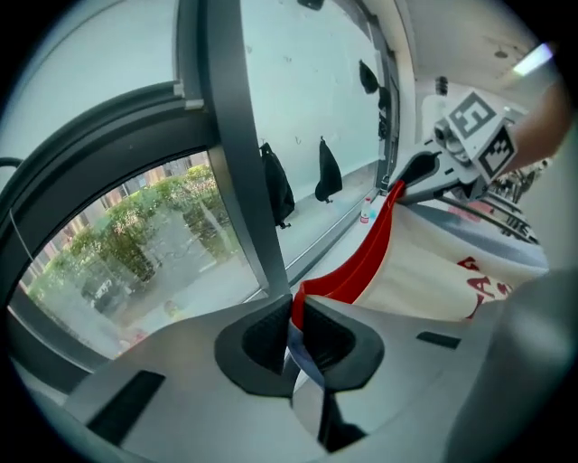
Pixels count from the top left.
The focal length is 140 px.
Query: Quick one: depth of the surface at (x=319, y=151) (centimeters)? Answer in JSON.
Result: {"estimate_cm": 54.4}
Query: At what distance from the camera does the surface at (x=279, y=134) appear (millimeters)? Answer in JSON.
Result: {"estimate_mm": 383}
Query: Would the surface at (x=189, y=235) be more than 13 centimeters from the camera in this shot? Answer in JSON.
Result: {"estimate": true}
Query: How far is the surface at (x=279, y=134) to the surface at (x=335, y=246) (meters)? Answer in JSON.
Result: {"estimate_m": 0.674}
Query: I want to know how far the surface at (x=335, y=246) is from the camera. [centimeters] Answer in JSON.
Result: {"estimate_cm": 81.9}
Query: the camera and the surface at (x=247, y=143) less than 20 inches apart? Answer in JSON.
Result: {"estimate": true}
